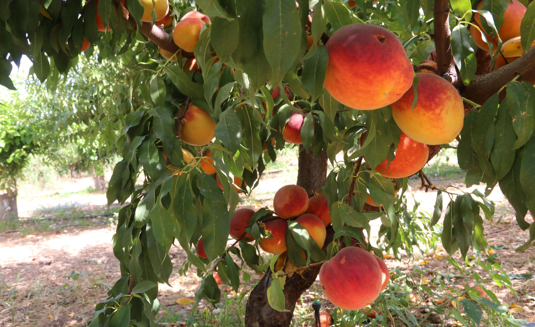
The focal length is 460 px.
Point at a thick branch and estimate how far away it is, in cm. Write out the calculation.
Position in the image: (158, 37)
Opposite edges: (142, 24), (177, 50)
Apparent size = √((177 − 142)² + (50 − 24)²) = 44 px
Physical size ≈ 7.9 cm
Depth = focal length × physical size / apparent size = 460 × 7.9 / 44 = 82.6 cm
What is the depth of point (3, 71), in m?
0.720
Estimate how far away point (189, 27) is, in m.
0.810
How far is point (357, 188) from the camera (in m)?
0.740
